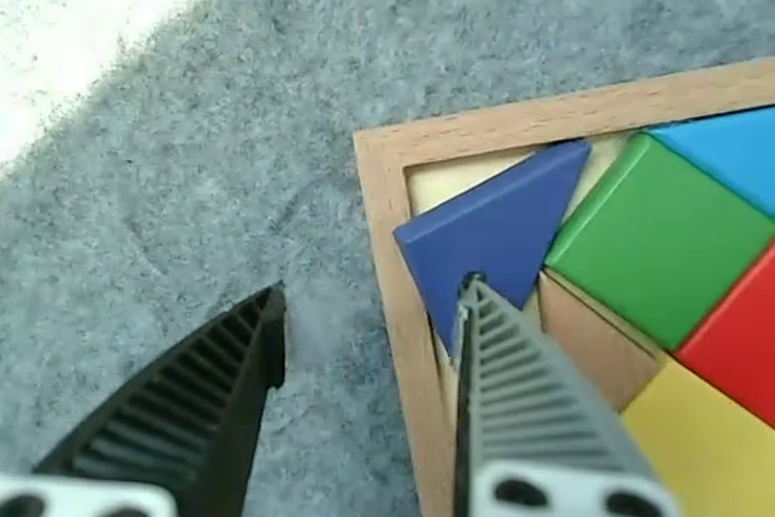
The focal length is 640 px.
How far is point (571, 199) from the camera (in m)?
0.14
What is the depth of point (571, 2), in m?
0.14
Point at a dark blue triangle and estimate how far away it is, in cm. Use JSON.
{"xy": [500, 233], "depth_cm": 14.1}
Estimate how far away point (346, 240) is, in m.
0.16
